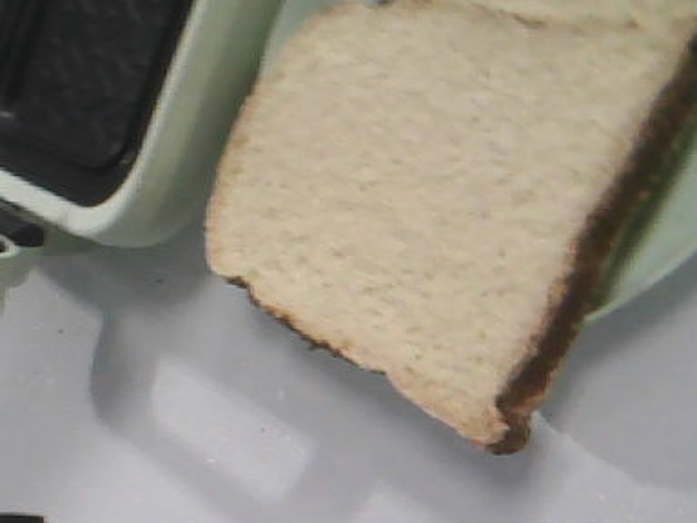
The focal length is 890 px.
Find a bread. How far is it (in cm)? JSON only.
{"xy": [441, 162], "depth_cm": 23.1}
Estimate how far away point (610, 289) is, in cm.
21.9
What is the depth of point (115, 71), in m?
0.313
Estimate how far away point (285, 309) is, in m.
0.261
